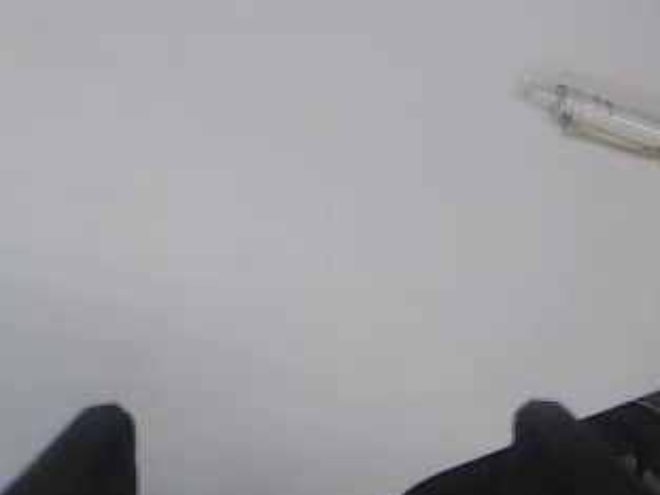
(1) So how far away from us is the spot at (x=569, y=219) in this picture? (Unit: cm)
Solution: I'd estimate 37.1 cm.
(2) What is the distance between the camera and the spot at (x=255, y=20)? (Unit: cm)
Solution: Maybe 34.6 cm.
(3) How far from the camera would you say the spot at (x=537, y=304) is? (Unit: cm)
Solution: Roughly 36.7 cm from the viewpoint.
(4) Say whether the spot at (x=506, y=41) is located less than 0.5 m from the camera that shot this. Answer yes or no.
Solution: yes
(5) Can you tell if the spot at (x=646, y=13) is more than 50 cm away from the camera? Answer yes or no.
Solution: no
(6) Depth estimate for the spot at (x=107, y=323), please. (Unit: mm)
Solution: Approximately 332 mm.
